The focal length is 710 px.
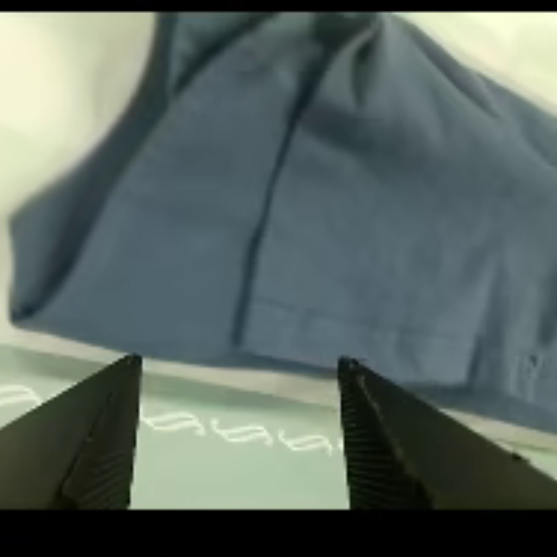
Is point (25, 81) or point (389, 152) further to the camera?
point (389, 152)

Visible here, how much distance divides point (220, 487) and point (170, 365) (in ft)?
0.202

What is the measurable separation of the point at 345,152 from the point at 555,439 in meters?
0.220

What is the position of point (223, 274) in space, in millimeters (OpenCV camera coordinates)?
(-23, -2, 304)

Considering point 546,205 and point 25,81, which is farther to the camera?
point 546,205

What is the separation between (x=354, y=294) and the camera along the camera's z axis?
339mm

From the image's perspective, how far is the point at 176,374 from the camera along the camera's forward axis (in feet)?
0.980

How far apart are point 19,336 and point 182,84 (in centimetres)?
11.6

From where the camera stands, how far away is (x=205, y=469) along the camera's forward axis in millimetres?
310

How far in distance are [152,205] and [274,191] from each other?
0.185 feet

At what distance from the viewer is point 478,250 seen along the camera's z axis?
37.4cm

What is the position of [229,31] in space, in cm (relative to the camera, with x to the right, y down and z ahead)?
(-1.9, -9.9, 28.2)

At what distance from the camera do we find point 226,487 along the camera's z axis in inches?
12.44

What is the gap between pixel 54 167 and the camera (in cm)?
26.1

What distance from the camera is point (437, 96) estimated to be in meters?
0.347

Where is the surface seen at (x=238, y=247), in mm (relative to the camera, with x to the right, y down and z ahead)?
(-17, -13, 305)

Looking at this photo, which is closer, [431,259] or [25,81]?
[25,81]

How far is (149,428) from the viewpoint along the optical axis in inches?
11.62

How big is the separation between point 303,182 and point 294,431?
0.115 m

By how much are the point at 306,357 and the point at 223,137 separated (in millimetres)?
108

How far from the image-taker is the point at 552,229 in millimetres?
398
